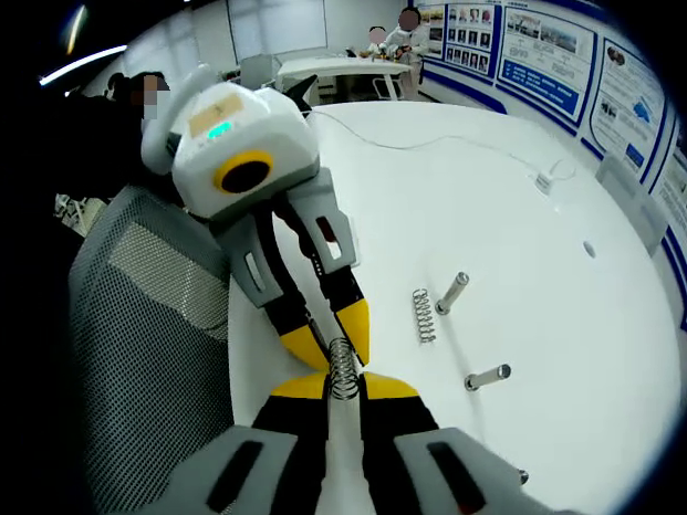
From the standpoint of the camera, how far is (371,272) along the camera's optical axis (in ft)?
0.83

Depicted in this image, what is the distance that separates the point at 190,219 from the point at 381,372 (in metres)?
0.27

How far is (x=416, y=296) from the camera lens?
228 millimetres

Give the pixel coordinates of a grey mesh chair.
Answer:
(153, 288)

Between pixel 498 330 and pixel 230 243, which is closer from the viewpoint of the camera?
pixel 230 243

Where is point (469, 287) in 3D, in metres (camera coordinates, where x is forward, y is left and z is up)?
(0.233, -0.141, -0.033)

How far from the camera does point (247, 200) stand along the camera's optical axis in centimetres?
12.2

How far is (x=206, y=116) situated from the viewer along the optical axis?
0.07m

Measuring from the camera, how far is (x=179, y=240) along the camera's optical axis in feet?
0.74

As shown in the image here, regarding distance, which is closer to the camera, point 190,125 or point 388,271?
point 190,125

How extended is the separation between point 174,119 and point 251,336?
0.20m

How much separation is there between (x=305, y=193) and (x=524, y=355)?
0.26 meters

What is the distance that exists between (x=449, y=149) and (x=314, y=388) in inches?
19.89

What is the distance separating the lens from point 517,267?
244 mm

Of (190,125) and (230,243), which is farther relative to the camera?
(230,243)

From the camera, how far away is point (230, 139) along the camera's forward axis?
73mm

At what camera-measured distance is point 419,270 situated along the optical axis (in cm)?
25.0

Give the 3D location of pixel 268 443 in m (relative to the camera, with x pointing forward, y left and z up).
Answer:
(0.046, 0.021, -0.050)
